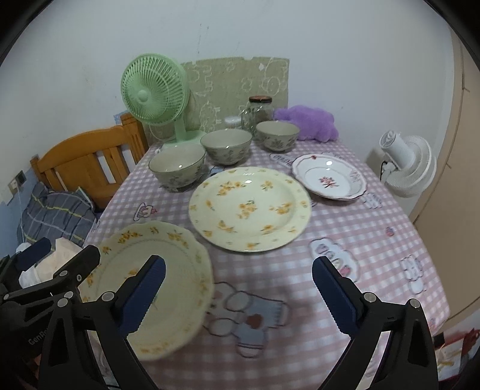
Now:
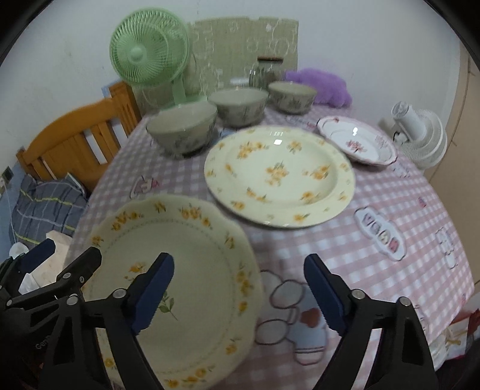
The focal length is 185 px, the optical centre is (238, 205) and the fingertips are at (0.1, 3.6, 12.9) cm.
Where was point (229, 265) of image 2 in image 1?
[196, 275]
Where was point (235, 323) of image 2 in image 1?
[193, 314]
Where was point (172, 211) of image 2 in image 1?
[162, 234]
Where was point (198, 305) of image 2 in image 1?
[172, 301]
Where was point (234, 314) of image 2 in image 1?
[194, 307]
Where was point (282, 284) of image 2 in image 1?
[235, 294]
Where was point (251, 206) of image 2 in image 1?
[217, 234]
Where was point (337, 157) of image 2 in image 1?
[300, 195]
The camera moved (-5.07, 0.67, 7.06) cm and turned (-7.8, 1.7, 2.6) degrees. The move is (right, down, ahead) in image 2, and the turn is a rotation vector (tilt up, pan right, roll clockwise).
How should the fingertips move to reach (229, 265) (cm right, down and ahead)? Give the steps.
Same point in image 1: (196, 275)
Lens distortion: too large to triangulate
Estimated depth: about 16.8 cm
Right of the camera: about -0.8 cm
Down from the camera: about 5.6 cm
Offset = (right, down, depth) - fingertips = (-0.8, 5.6, 16.8) - (0.1, 3.6, 12.9) = (-0.9, 2.0, 3.9) cm
If I closed now, would that point be between the fingertips? no
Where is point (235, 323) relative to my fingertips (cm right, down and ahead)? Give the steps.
Same point in image 1: (193, 314)
Lens distortion: too large to triangulate
Estimated depth: about 13.0 cm
Right of the camera: about -0.3 cm
Down from the camera: about 9.7 cm
Offset = (right, down, depth) - fingertips = (-0.3, 9.7, 13.0) - (0.1, 3.6, 12.9) = (-0.4, 6.1, 0.1) cm
If I closed now, would that point be between the fingertips? no
